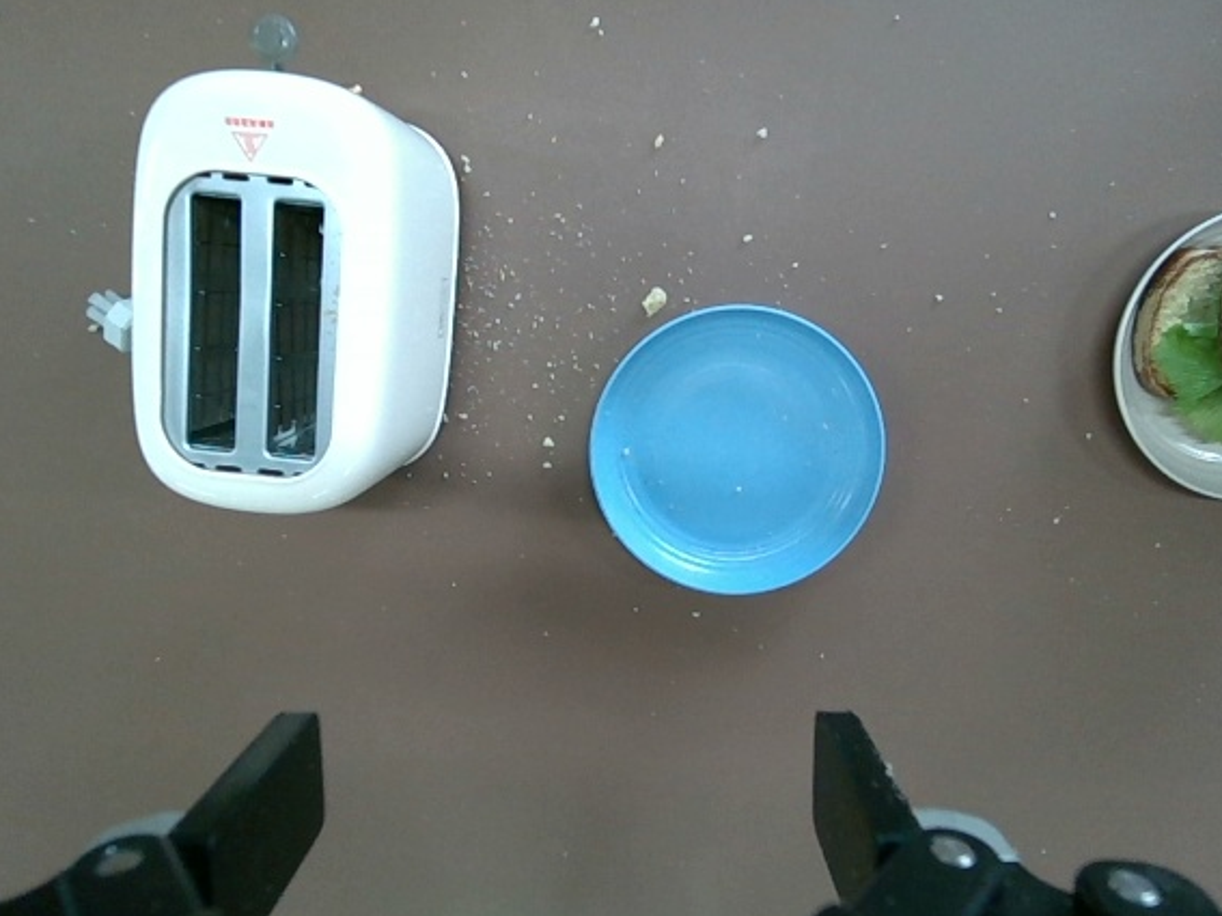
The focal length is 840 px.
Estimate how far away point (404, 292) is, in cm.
44.1
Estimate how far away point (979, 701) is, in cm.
61.0
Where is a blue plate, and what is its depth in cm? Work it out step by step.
Pixel: (738, 425)
Endpoints: (591, 450), (884, 450)
Size in pixels = 884 − 591 = 293 px
True size ≈ 19.7 cm
Distance from the camera = focal length × true size / size in pixels = 840 × 19.7 / 293 = 56.5 cm
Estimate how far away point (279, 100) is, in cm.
39.5
